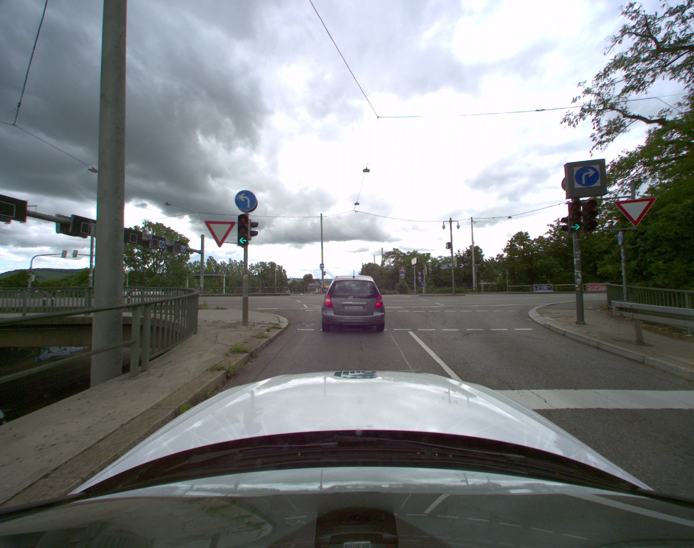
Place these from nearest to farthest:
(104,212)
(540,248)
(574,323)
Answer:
1. (104,212)
2. (574,323)
3. (540,248)

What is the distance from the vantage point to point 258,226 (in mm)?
7767

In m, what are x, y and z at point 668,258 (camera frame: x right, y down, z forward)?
(9.52, -0.43, 7.82)

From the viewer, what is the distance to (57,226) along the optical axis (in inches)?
694

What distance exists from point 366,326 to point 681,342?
20.8 ft

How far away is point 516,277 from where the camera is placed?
42179mm

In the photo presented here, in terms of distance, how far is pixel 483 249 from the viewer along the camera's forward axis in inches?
1655

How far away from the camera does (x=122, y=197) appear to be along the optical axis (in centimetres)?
385

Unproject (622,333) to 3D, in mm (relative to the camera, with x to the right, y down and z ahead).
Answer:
(6314, 1404, 6057)

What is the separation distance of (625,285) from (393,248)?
58.6 metres

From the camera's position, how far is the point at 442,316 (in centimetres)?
990

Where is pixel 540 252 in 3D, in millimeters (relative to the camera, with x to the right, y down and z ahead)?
(24682, -2620, 33939)

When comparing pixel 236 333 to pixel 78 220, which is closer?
pixel 236 333

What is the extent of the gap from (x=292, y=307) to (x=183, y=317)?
25.5 feet

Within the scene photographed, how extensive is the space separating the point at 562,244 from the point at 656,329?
35.3 m

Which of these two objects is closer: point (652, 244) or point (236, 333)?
point (236, 333)

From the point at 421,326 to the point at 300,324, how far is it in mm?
3791

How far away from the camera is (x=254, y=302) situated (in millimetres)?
16004

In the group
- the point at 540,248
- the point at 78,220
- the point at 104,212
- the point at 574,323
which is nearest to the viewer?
the point at 104,212

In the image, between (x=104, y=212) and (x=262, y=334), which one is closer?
(x=104, y=212)

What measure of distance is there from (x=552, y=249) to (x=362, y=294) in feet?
125

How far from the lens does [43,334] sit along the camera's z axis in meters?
10.3

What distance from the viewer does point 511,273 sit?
41979 millimetres
